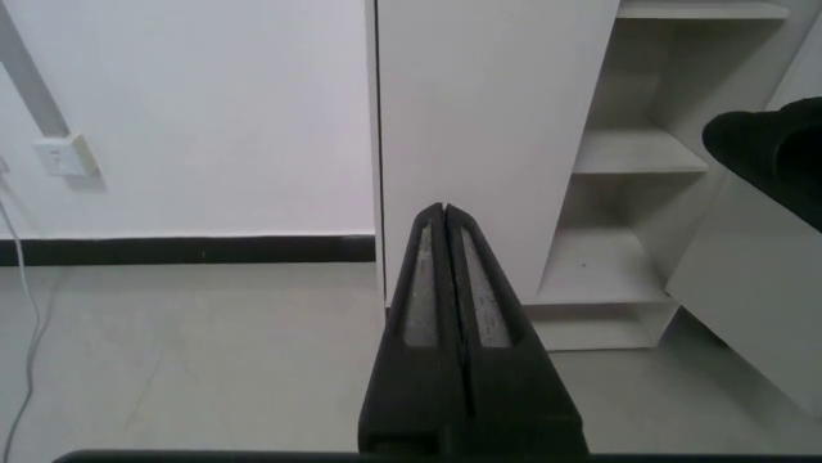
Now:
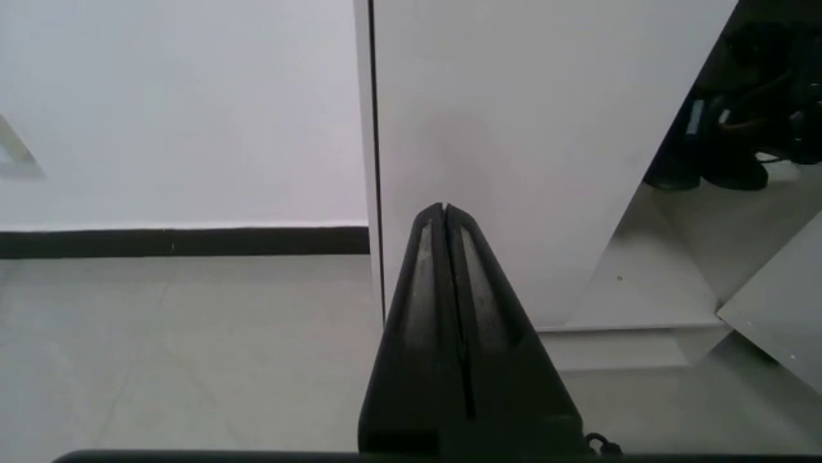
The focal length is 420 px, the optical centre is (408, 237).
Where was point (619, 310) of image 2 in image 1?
[579, 289]
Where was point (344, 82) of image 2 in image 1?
[354, 112]
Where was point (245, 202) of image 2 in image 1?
[269, 213]
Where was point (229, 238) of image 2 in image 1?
[252, 245]
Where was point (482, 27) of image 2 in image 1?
[449, 51]
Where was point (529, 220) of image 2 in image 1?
[493, 195]
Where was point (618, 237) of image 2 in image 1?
[578, 235]
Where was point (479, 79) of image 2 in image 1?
[449, 85]
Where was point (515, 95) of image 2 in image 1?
[474, 97]
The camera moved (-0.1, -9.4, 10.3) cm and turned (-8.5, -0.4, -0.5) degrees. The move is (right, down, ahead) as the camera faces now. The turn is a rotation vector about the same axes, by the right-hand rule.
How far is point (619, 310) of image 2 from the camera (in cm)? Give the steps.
Same point in image 1: (579, 289)
Lens distortion: small
Corrected for the turn = (579, 289) rotated by (8.5, 0.4, 0.5) degrees = (581, 228)
Disparity in y = 228 − 310 = -82 px
Pixels from centre = 228 − 237 = -9 px
Depth = (focal length × move down − pixels from centre × move ahead) / disparity = (420 × (-9.4) − (-9) × 10.3) / (-82) = (-3948 − (-92.7)) / (-82) = -3855.3 / (-82) = 47.0 cm
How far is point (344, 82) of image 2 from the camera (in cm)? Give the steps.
Same point in image 1: (354, 112)
Lens distortion: small
Corrected for the turn = (354, 112) rotated by (8.5, 0.4, 0.5) degrees = (355, 40)
Disparity in y = 40 − 82 = -42 px
Pixels from centre = 40 − 237 = -197 px
Depth = (focal length × move down − pixels from centre × move ahead) / disparity = (420 × (-9.4) − (-197) × 10.3) / (-42) = (-3948 − (-2029.1)) / (-42) = -1918.9 / (-42) = 45.7 cm
